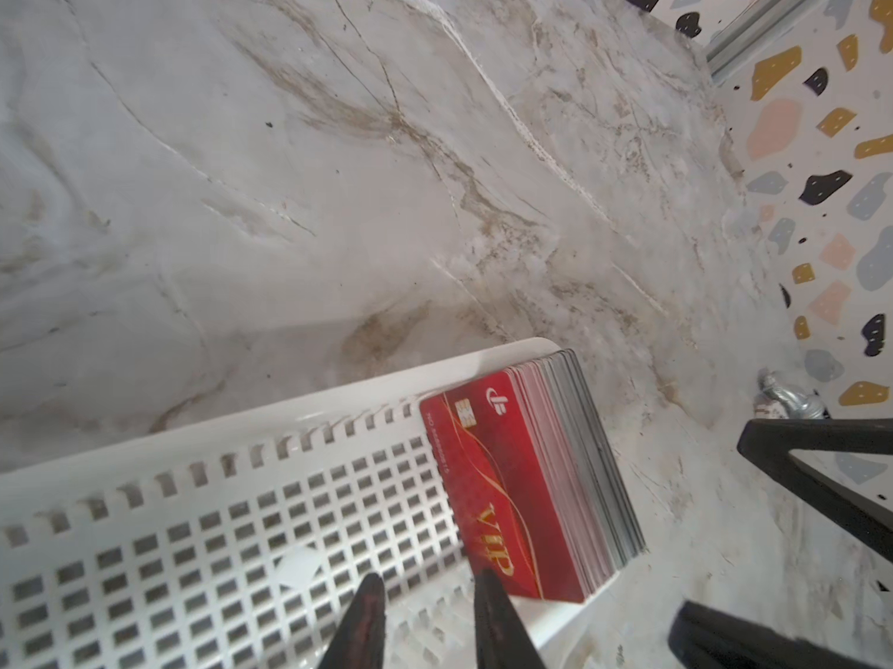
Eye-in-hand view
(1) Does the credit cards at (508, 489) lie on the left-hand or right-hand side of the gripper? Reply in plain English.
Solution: Pretty sure it's right.
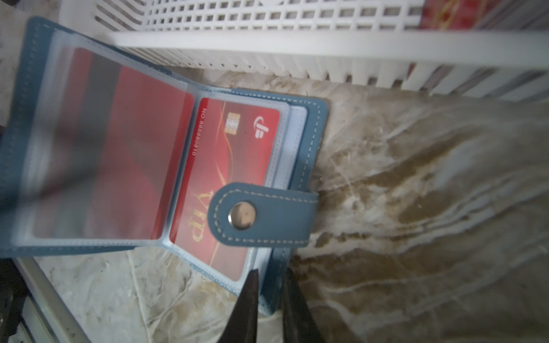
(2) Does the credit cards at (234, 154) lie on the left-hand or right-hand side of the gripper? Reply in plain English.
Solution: Pretty sure it's left.
